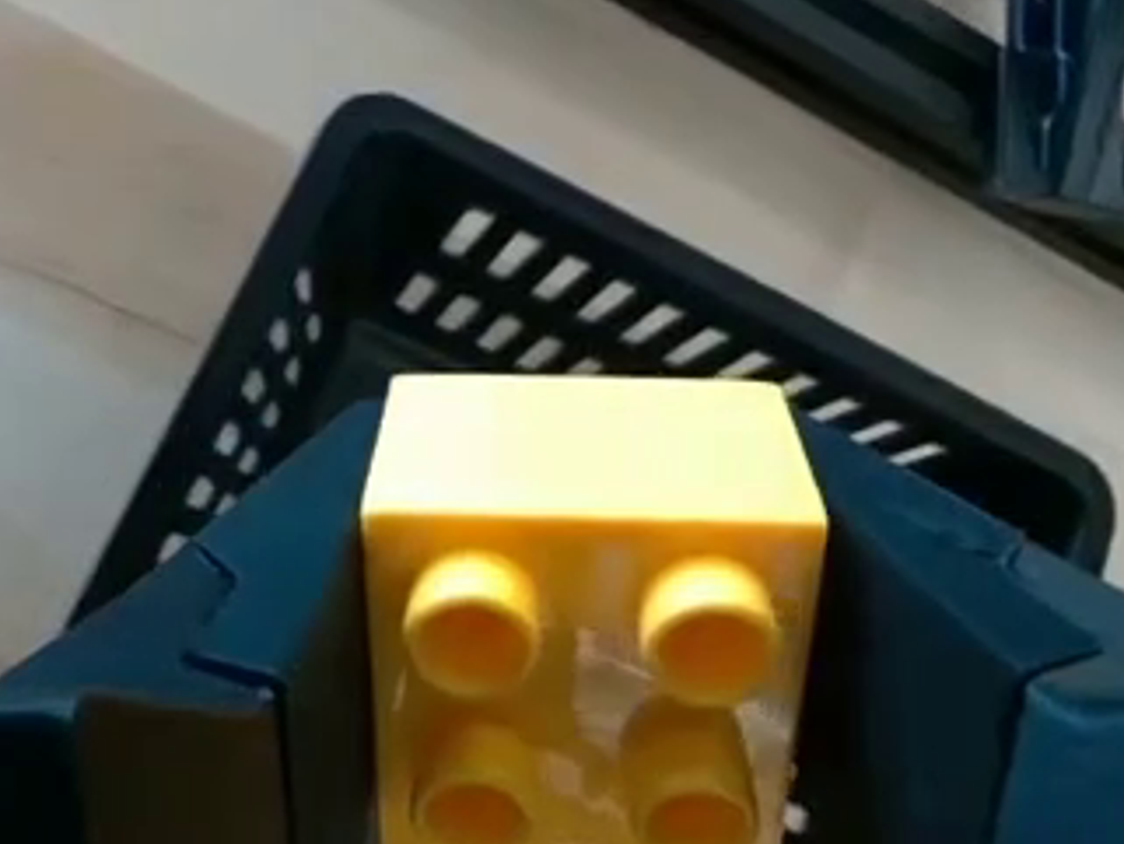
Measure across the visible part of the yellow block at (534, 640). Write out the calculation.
Real span ≈ 3.3 cm
Endpoints: (372, 640), (807, 640)
Span in pixels = 807 − 372 = 435 px
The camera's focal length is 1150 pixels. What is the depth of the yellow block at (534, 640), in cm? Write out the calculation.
Distance = focal length × real span ÷ span in pixels = 1150 × 3.3 ÷ 435 = 8.7 cm
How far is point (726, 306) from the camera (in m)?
0.147
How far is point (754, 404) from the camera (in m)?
0.096
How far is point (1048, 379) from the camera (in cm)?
21.3
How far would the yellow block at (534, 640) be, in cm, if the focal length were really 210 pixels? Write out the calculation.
Distance = focal length × real span ÷ span in pixels = 210 × 3.3 ÷ 435 = 1.6 cm
